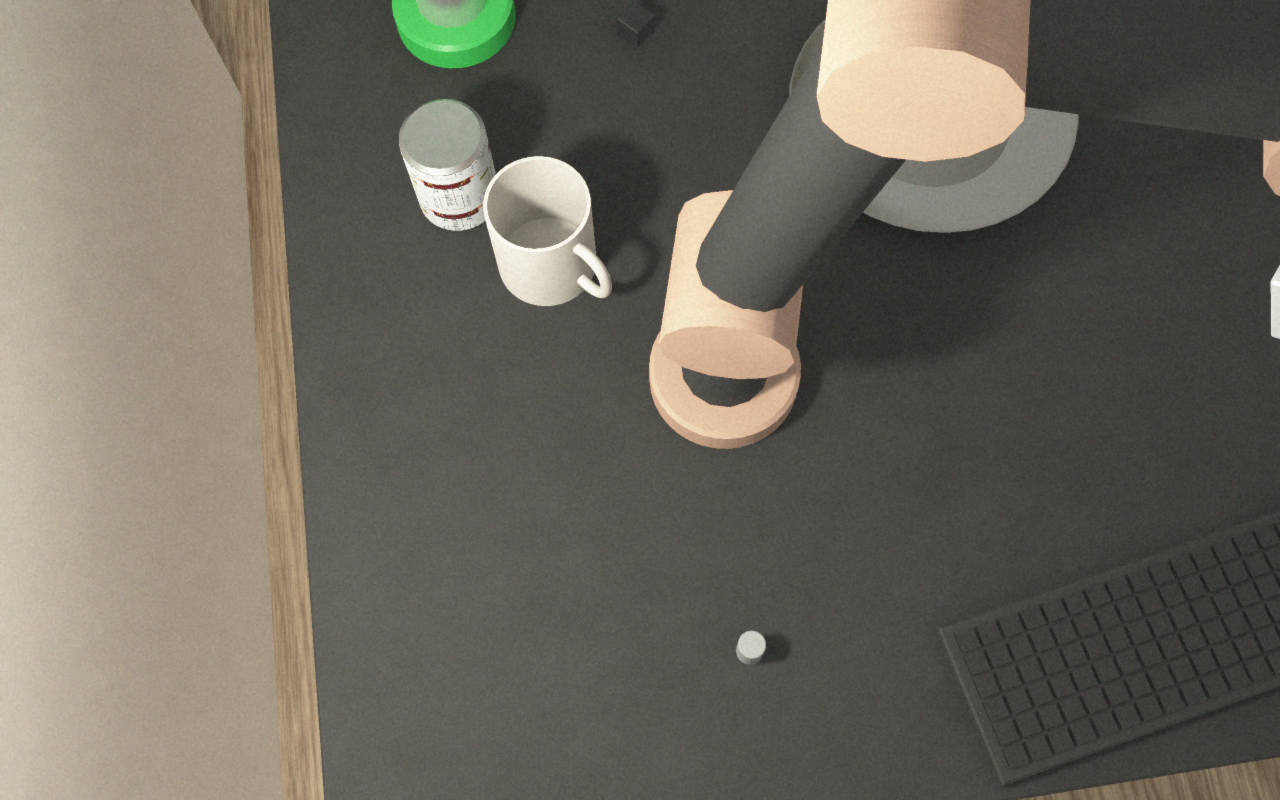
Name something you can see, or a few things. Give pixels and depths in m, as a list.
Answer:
- cylinder [750,647]: 1.058 m
- can [448,162]: 1.122 m

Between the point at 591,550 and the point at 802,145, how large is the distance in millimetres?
481

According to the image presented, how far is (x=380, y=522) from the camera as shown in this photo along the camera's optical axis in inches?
44.55

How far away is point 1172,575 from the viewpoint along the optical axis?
109.0 centimetres

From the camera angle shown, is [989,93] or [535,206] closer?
[989,93]

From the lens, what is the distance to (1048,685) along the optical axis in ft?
3.49

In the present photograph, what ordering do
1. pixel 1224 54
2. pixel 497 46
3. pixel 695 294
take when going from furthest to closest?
pixel 497 46 > pixel 695 294 > pixel 1224 54

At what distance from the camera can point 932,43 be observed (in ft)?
1.96

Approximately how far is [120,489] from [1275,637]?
3.689 feet

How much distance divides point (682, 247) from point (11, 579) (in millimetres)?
646

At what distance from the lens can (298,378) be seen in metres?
1.18

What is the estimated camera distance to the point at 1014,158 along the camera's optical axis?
1.23 m

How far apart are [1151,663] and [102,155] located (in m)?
1.22

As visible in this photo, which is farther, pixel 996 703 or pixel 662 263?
pixel 662 263

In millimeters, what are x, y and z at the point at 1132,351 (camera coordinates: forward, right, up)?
(1174, 431, 42)

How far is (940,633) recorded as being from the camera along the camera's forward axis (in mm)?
1081

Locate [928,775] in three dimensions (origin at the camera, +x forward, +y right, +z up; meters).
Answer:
(1.056, 0.227, -0.296)

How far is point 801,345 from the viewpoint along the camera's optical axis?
1180 mm
